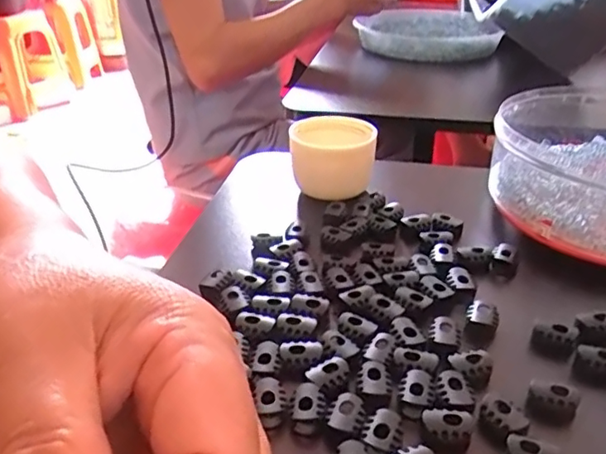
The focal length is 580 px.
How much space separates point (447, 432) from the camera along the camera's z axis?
0.818ft

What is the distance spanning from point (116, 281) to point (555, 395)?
0.684 ft

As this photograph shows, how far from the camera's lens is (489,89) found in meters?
0.788

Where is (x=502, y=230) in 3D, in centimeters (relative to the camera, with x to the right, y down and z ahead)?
(14.4, 0.3, 41.9)

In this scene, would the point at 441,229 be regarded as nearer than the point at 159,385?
No

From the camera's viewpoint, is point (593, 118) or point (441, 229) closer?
point (441, 229)

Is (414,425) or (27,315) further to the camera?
(414,425)

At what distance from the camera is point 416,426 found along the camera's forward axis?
9.91 inches

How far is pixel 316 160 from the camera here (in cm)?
44.5

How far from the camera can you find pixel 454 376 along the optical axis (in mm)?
274

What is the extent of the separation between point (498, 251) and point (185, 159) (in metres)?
0.686

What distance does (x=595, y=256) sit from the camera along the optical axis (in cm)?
35.3

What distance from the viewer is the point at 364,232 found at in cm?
40.0

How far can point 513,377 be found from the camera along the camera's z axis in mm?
317

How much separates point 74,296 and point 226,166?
2.626ft

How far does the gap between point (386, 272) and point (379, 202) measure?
0.096m

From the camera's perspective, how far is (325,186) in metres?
0.447

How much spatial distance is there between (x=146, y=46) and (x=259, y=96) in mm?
239

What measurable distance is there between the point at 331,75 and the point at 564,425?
79.0 cm

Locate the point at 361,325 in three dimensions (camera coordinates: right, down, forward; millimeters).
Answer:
(31, 53, 310)

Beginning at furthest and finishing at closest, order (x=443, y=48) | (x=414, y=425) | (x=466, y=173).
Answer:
1. (x=443, y=48)
2. (x=466, y=173)
3. (x=414, y=425)

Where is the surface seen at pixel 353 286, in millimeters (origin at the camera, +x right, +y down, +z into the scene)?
(30, 35, 341)

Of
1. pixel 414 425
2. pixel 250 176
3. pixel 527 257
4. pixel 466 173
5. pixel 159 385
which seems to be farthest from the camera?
pixel 250 176
